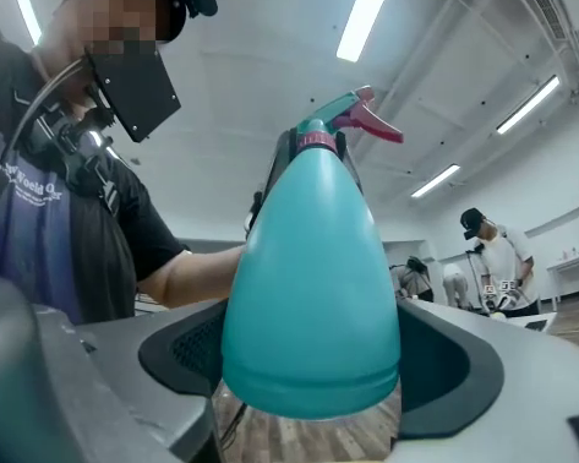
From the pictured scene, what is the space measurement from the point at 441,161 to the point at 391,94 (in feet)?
8.459

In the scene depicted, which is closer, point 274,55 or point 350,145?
point 274,55

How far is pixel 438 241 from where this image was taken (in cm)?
548.6

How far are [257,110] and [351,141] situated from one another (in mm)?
2255

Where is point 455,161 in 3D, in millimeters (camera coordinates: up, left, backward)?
(1755, -4401, -3571)

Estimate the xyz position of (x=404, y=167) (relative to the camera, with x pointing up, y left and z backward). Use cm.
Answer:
(175.8, -323.3, -443.8)

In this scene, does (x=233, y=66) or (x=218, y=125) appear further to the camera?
(x=218, y=125)

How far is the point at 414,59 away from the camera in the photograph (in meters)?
1.694

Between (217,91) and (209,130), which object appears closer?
(217,91)

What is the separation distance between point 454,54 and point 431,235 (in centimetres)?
597.1

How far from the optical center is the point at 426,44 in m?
1.452

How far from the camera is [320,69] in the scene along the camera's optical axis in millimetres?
2385

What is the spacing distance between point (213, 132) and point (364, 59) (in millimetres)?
3586

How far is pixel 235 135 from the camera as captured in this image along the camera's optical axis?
4.042 metres

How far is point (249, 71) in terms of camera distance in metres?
2.540

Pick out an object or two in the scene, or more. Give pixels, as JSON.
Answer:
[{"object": "spray bottle", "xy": [310, 282]}]

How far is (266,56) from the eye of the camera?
2268 millimetres

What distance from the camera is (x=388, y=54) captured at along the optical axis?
187.6cm
